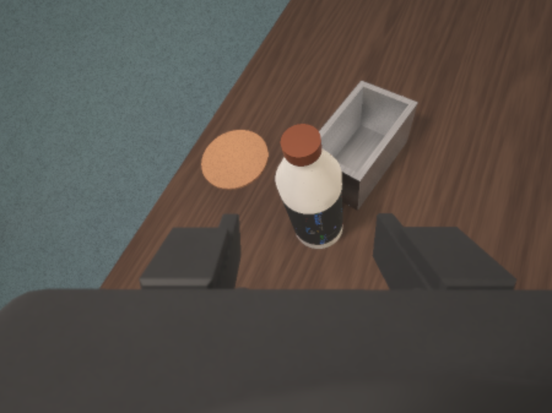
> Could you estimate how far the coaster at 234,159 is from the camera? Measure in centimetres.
~45.2 centimetres
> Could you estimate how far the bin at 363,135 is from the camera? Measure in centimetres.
~42.9 centimetres
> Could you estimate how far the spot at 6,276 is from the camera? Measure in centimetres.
~156.3 centimetres
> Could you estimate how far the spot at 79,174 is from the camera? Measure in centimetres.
~174.9 centimetres
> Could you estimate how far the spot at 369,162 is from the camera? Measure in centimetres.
~33.0 centimetres
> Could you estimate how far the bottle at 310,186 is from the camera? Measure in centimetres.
~25.8 centimetres
